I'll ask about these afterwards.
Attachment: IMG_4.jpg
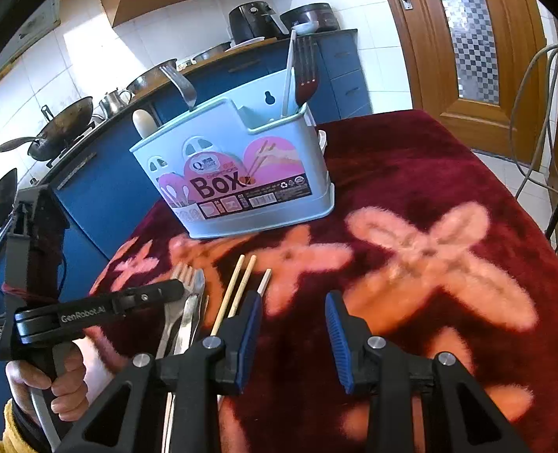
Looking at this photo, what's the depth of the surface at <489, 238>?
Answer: about 140 mm
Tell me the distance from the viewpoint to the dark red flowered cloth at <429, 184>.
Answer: about 215 mm
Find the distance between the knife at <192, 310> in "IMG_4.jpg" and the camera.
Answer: about 186 mm
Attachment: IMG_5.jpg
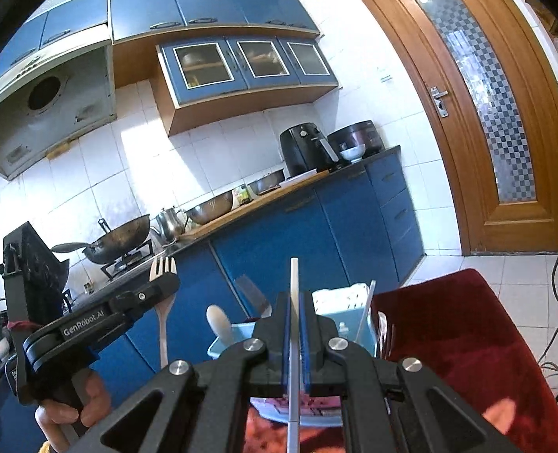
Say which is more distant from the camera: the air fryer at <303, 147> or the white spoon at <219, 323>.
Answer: the air fryer
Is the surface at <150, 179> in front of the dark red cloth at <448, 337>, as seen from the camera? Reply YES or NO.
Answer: NO
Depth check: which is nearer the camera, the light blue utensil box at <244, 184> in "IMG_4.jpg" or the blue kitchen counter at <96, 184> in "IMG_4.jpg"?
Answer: the light blue utensil box
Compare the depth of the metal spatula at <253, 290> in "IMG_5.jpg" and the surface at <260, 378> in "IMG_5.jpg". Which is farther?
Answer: the metal spatula at <253, 290> in "IMG_5.jpg"
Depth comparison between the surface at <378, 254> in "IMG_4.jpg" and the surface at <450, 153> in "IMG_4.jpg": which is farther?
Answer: the surface at <450, 153> in "IMG_4.jpg"
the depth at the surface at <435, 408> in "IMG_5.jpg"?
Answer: about 45 mm
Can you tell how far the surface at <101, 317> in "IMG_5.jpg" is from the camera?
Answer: about 117 mm
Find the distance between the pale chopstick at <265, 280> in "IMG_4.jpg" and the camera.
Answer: about 189 mm
